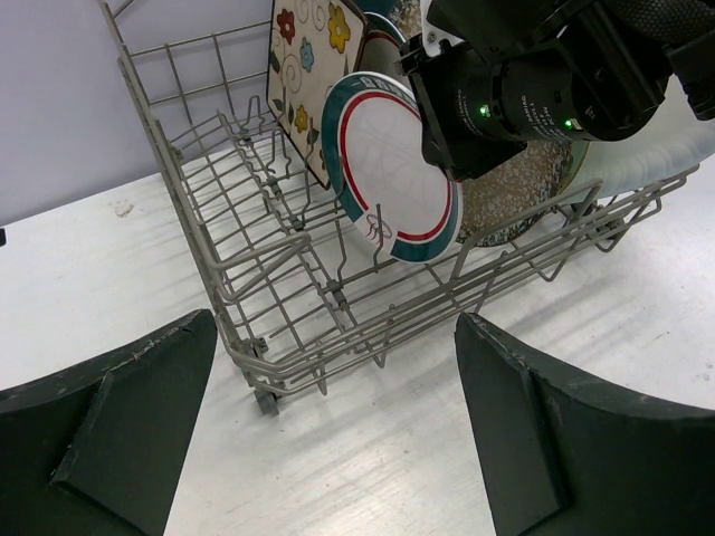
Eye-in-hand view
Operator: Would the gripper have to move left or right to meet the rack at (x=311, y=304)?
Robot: left
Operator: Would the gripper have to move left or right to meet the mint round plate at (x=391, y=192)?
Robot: right
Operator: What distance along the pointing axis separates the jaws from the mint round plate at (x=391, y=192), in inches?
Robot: Roughly 11 in ahead of the tips.
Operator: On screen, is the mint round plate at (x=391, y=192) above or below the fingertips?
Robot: In the image, the mint round plate at (x=391, y=192) is above the fingertips.
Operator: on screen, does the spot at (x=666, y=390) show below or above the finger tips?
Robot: In the picture, the spot at (x=666, y=390) is below the finger tips.
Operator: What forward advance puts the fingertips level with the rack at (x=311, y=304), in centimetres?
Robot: 21 cm ahead.
